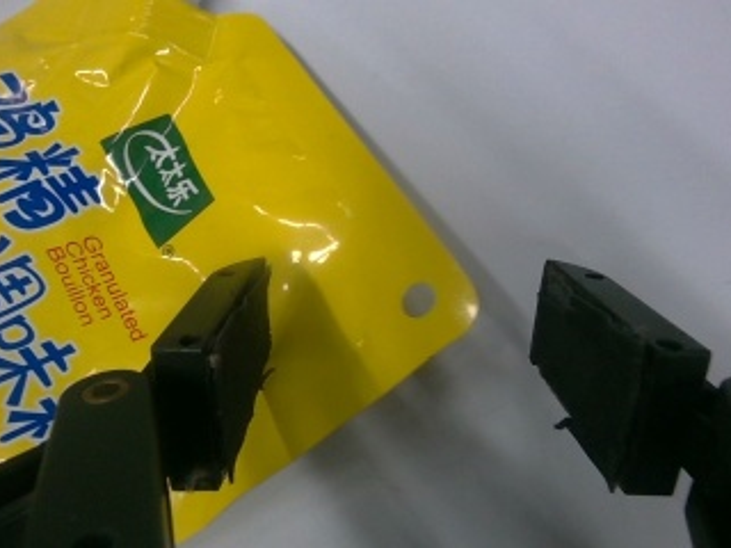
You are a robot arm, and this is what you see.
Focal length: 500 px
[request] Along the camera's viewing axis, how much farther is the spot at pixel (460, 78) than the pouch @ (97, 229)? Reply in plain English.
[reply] The distance from the camera to the spot at pixel (460, 78) exceeds that to the pouch @ (97, 229) by 2.0 cm.
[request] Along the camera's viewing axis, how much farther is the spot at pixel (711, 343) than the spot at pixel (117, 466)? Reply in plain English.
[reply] The distance from the camera to the spot at pixel (711, 343) exceeds that to the spot at pixel (117, 466) by 6.7 cm.
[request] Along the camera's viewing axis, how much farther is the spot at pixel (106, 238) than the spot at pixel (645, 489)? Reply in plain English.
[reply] The distance from the camera to the spot at pixel (106, 238) exceeds that to the spot at pixel (645, 489) by 4.6 cm.
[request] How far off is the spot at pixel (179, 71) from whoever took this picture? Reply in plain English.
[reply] The spot at pixel (179, 71) lies at roughly 12.7 cm from the camera.
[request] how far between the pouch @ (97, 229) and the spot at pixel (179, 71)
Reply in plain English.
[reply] A straight line from the pouch @ (97, 229) to the spot at pixel (179, 71) would be 4.6 cm long.
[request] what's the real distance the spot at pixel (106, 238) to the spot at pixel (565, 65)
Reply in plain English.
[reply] A string stretched from the spot at pixel (106, 238) to the spot at pixel (565, 65) would measure 12.8 cm.
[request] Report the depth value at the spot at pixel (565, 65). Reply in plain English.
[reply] From the viewpoint of this photo, the spot at pixel (565, 65) is 13.7 cm away.
